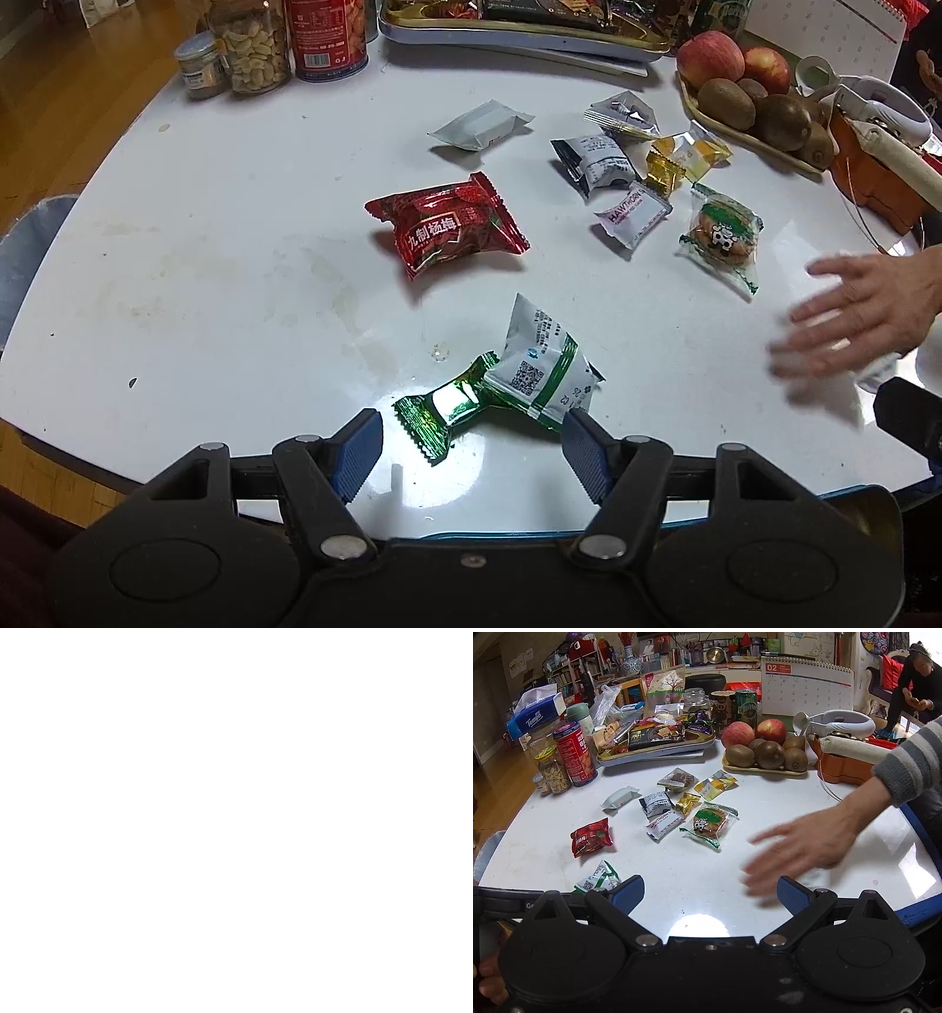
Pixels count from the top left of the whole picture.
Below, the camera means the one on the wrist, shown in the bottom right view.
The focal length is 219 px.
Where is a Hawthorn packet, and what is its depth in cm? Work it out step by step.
Location: (664, 824)
Endpoints: (649, 835), (680, 812)
Apparent size = √((680 - 649)² + (835 - 812)²) = 39 px
Real size ≈ 6.4 cm
Depth = focal length · real size / apparent size = 219 · 6.4 / 39 = 35.9 cm
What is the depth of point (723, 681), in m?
1.522
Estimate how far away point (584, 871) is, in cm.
30.6
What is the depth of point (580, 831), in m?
0.316
